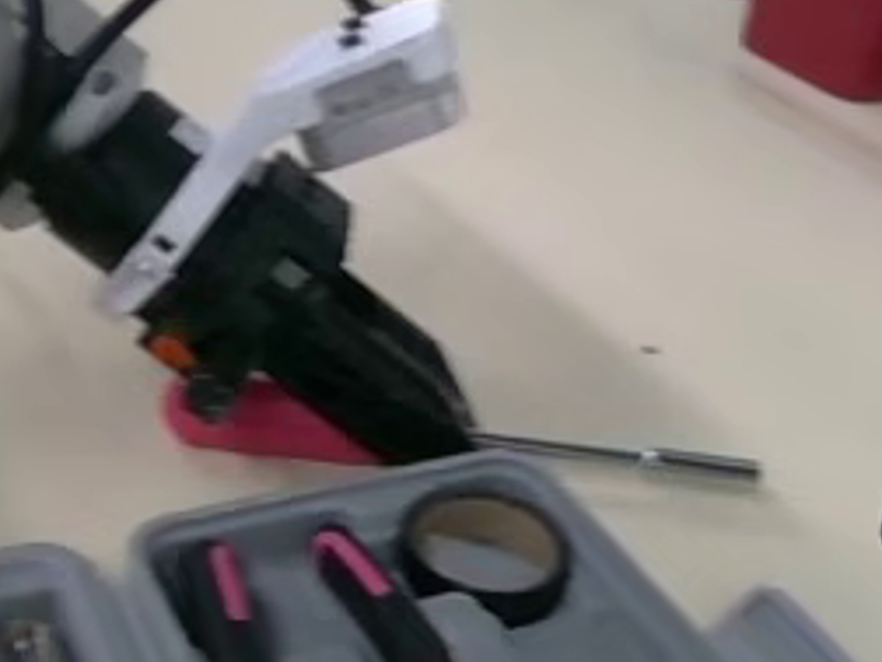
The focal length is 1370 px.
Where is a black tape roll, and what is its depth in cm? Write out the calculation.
Location: (474, 541)
Edges: (403, 523), (568, 580)
Apparent size = √((568 - 403)² + (580 - 523)²) = 175 px
Actual size ≈ 4.3 cm
Distance from the camera = focal length × actual size / apparent size = 1370 × 4.3 / 175 = 33.7 cm
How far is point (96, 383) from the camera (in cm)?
40.7
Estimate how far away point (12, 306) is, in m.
0.44
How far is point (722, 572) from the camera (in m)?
0.36
